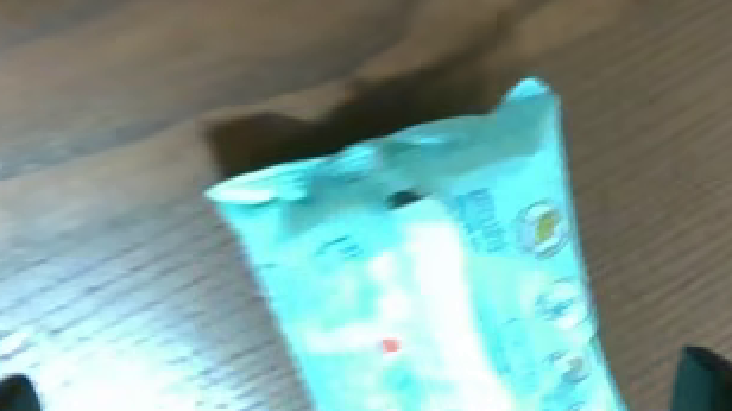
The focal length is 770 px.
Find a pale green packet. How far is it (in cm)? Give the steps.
Location: (405, 234)
Edges: (305, 379), (584, 285)
Size in the image = sqrt((584 - 305)^2 + (379 - 285)^2) = 294 px
True size: about 7.0 cm
Depth = focal length * true size / size in the image = 770 * 7.0 / 294 = 18.3 cm
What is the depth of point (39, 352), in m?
0.18
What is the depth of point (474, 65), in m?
0.20
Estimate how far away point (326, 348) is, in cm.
18.1
